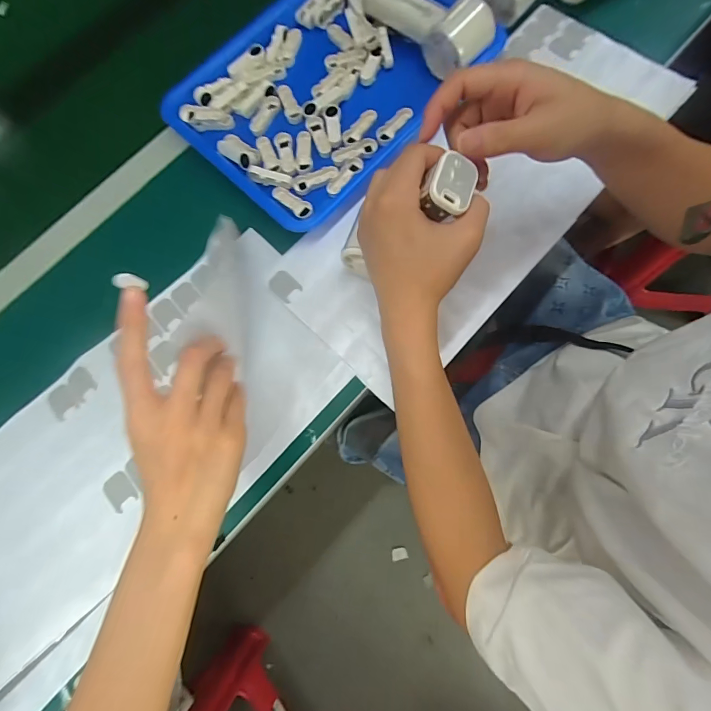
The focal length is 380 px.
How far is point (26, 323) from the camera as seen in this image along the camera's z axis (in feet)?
1.498

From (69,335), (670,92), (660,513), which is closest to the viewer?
(660,513)

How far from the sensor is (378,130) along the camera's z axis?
39.8cm

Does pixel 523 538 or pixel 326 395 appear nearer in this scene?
pixel 326 395

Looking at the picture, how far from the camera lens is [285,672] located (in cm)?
98.0

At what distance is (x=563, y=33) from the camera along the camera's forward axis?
409mm

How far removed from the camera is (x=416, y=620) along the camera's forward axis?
1.029m

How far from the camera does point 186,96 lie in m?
0.416

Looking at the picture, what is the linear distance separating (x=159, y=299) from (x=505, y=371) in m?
0.441

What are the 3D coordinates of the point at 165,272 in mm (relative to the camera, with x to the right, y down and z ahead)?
(-249, -112, 496)

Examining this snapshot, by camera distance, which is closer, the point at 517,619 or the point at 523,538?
the point at 517,619

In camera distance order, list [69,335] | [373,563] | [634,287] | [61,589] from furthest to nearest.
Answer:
[373,563]
[634,287]
[69,335]
[61,589]

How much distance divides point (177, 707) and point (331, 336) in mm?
891

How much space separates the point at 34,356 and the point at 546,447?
0.612 m

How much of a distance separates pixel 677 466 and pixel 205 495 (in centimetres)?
29.8

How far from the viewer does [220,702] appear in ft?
2.632

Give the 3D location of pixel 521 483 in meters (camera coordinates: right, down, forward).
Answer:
(0.202, 0.151, 0.464)

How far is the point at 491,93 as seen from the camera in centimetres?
24.3

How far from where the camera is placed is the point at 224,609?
94.0 centimetres

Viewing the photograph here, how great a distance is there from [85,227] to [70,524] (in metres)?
0.322

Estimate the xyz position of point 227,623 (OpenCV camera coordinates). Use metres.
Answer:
(-0.298, 0.623, 0.942)

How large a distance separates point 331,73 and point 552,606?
1.724 ft

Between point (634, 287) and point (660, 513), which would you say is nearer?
point (660, 513)
